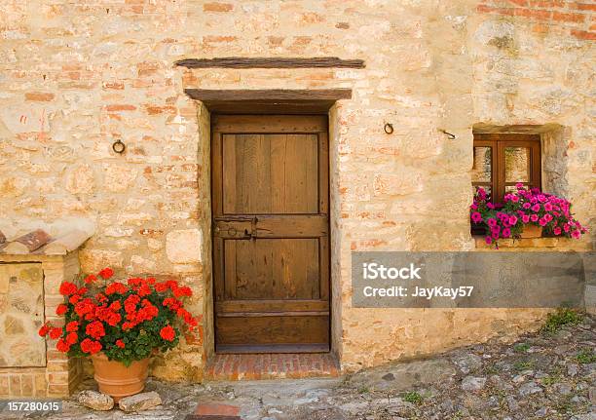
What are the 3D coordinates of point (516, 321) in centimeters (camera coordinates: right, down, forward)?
(171, 87, 384)

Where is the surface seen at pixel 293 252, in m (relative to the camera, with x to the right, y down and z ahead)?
(-0.04, 0.35, 4.04)

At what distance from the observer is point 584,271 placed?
3.88 m

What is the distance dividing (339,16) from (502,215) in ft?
6.28

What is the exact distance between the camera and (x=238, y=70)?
11.7ft

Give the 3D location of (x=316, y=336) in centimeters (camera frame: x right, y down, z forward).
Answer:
(16, 106, 410)

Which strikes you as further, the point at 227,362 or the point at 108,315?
the point at 227,362

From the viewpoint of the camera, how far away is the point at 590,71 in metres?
3.88

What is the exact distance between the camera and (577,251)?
3.88m

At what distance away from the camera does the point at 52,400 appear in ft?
10.8

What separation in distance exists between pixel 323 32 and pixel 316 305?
7.02ft

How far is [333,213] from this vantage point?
12.7ft

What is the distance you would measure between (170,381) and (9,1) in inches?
117

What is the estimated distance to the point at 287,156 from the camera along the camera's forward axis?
4.03 metres

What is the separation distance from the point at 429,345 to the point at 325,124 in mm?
1920

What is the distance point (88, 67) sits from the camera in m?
3.54

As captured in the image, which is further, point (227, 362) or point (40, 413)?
point (227, 362)

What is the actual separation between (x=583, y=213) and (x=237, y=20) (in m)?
3.07

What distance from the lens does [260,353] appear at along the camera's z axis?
13.1ft

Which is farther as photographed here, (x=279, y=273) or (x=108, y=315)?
(x=279, y=273)

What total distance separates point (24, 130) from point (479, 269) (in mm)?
3528
